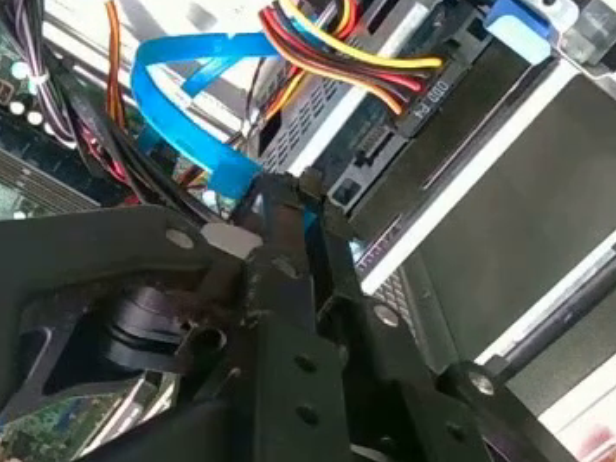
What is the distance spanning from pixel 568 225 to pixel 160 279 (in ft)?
0.582

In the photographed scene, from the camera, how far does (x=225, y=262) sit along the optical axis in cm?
11.6

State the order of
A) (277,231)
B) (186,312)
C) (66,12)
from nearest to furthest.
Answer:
(186,312) → (277,231) → (66,12)

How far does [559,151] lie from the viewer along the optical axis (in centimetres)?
27.3

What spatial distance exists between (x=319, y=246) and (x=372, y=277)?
0.069m

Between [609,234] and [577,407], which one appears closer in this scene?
[609,234]

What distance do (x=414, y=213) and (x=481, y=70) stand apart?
0.145 feet

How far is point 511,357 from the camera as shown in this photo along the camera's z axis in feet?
0.691

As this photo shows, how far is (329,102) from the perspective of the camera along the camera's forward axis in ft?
0.673

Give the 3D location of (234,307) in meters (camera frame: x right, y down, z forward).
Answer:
(-0.012, 0.012, 0.111)

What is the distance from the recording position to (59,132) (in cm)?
27.8

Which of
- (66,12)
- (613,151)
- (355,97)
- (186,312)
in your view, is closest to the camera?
(186,312)

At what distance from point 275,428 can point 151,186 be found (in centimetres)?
21.1

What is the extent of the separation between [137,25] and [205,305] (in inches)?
9.67

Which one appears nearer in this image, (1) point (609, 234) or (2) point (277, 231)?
(2) point (277, 231)

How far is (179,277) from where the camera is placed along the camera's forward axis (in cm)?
10.6

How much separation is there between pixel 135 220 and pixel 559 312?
14.1 cm

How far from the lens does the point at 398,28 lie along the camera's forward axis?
18.5 centimetres

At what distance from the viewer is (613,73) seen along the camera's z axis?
18.2 cm

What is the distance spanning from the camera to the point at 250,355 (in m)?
0.089

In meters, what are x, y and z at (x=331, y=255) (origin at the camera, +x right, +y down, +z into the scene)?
(0.005, 0.005, 0.142)

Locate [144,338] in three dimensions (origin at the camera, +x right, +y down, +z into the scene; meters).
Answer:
(-0.026, 0.017, 0.105)

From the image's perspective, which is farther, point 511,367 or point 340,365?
point 511,367
